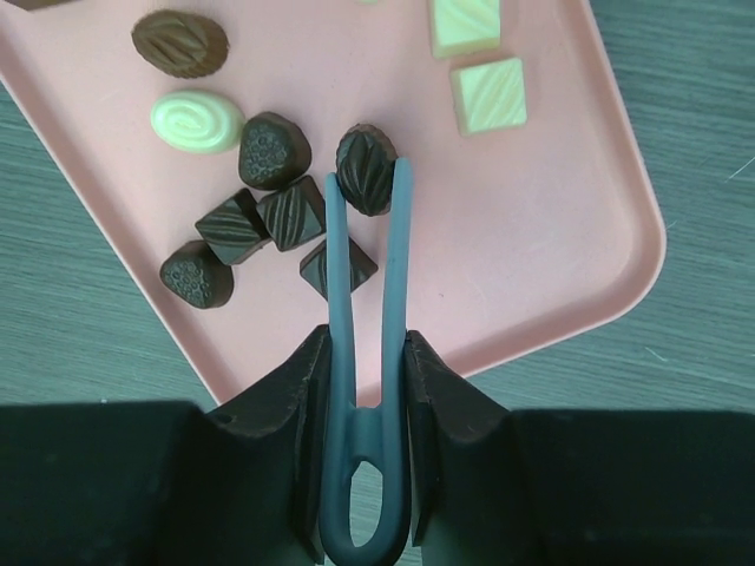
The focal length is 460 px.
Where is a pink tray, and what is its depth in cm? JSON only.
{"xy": [538, 238], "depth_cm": 20.2}
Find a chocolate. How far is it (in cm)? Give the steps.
Pixel: (184, 44)
Opposite edges: (132, 35), (226, 54)
Size in the image = √((226 - 132)² + (54 - 35)²) = 96 px
Real size ≈ 3.5 cm
Distance = focal length × real size / size in the image = 460 × 3.5 / 96 = 16.8 cm
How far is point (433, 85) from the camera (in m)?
0.187
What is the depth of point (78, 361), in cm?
24.9
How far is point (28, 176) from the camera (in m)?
0.219
